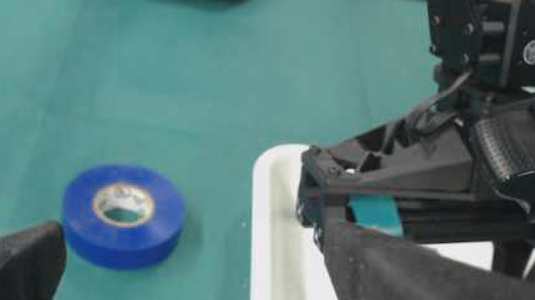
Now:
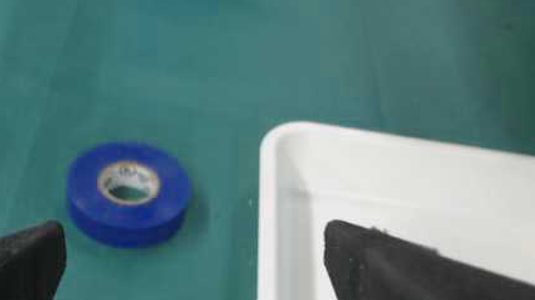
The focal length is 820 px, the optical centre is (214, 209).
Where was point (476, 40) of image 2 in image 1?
hidden
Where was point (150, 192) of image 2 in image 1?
[145, 214]
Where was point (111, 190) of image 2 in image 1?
[106, 212]
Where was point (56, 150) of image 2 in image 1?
[51, 172]
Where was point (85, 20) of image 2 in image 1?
[80, 44]
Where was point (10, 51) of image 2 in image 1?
[6, 73]
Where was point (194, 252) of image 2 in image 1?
[188, 273]
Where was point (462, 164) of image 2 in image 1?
hidden
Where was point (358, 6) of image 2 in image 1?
[350, 31]
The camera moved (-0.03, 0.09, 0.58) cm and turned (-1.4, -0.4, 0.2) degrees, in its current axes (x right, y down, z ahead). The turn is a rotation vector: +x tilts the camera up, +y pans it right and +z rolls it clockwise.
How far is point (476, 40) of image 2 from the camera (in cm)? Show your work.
Same point in image 1: hidden, so can't triangulate
Estimated depth ≈ 69.0 cm
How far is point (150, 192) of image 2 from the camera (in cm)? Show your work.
Same point in image 1: (145, 214)
Lens distortion: small
Corrected for the turn = (145, 214) rotated by (1.4, 0.4, -0.2) degrees = (151, 194)
Shift in y = 194 - 192 = 2 px, too small to triangulate
Estimated depth ≈ 48.3 cm
